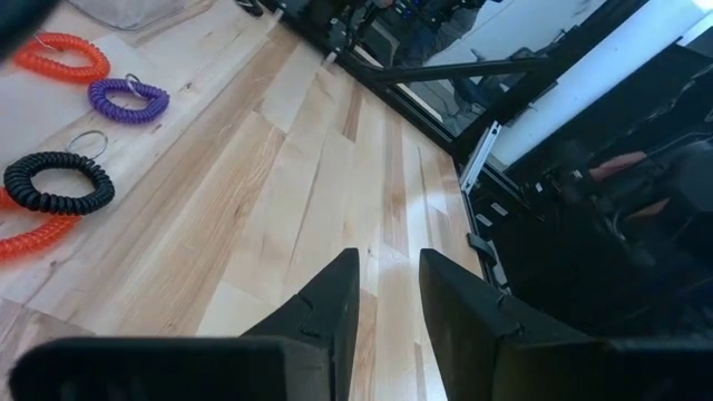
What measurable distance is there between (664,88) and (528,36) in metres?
1.728

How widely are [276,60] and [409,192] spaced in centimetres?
25.7

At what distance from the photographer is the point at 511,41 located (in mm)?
3777

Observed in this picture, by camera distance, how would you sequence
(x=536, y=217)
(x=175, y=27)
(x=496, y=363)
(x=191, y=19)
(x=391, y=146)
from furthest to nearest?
(x=536, y=217) > (x=391, y=146) > (x=191, y=19) > (x=175, y=27) > (x=496, y=363)

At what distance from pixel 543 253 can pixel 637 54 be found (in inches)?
112.03

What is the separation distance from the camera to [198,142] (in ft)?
0.991

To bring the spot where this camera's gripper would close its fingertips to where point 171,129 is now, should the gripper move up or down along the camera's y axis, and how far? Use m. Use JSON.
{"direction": "up", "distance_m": 0.079}

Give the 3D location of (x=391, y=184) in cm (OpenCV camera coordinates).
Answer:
(4.4, -2.7, 48.9)

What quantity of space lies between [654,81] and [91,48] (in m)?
3.218

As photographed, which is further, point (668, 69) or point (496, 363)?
point (668, 69)

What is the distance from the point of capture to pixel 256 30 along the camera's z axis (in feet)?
1.663

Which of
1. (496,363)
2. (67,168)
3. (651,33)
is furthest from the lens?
(651,33)

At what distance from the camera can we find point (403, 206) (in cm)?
47.0

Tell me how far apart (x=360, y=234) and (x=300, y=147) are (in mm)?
117

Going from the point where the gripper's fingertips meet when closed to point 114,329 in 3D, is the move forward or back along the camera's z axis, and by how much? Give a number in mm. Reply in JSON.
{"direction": "forward", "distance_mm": 73}

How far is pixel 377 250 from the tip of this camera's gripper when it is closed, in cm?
26.7

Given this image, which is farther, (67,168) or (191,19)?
(191,19)

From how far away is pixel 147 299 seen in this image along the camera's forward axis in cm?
20.1

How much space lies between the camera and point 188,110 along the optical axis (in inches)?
12.47

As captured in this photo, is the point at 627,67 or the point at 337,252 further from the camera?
the point at 627,67

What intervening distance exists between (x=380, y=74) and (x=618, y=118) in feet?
8.671

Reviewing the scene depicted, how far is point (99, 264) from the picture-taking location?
0.643 feet

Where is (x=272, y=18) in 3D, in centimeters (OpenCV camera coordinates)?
(-13.8, -29.6, 57.2)

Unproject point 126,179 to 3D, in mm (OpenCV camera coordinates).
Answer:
(-154, -16, 238)

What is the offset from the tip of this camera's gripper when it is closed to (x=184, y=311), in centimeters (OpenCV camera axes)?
(-11.3, 4.4, 10.1)

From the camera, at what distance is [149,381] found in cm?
3.7

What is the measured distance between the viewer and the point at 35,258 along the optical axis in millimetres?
179
